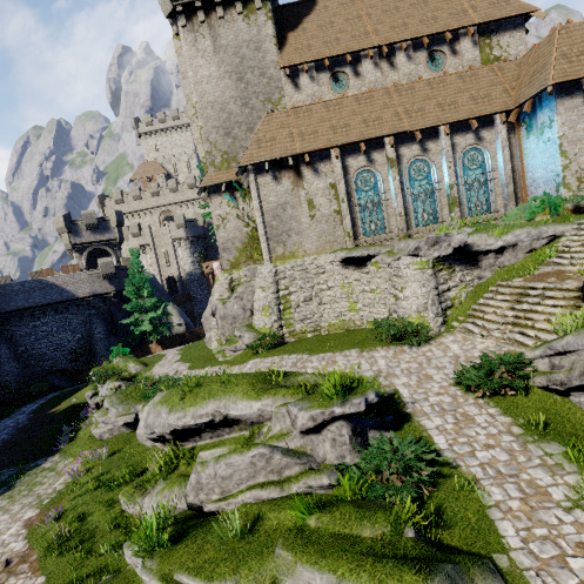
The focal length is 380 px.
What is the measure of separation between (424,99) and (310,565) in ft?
77.0

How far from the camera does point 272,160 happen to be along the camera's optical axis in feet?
69.4

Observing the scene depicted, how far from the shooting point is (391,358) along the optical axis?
14.7m

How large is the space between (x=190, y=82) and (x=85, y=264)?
25966 millimetres

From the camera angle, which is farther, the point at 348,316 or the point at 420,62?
the point at 420,62

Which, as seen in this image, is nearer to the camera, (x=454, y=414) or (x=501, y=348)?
(x=454, y=414)

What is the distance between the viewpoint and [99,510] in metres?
12.1

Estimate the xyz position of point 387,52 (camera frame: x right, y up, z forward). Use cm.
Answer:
(563, 1431, 2335)

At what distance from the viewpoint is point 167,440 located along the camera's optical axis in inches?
524

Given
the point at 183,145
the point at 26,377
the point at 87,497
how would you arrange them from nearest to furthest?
the point at 87,497
the point at 26,377
the point at 183,145

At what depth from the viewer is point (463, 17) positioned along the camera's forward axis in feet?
78.3

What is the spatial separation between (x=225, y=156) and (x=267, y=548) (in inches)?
902

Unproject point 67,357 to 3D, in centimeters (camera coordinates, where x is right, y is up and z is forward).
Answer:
(-2276, -671, 3677)

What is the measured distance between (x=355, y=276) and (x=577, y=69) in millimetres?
13645

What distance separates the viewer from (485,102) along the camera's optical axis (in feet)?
70.3

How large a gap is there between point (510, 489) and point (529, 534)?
3.52ft

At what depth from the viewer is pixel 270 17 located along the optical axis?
23832 millimetres

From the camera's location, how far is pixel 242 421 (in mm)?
11001

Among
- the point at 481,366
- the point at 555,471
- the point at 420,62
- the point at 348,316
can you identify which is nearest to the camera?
the point at 555,471

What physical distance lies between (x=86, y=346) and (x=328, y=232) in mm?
29500

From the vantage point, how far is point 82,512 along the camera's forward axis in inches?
478

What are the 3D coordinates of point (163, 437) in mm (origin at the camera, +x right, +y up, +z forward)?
(-4639, -5270, 13165)

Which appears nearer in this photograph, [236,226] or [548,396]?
[548,396]
